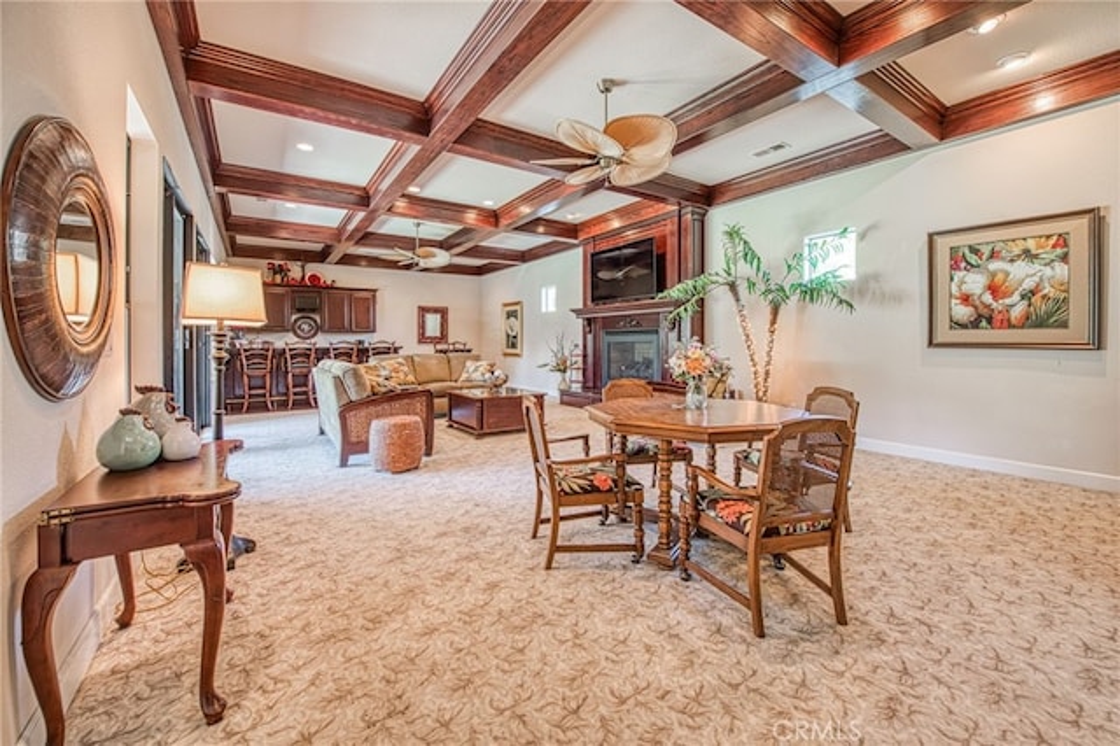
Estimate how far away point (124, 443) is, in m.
1.737
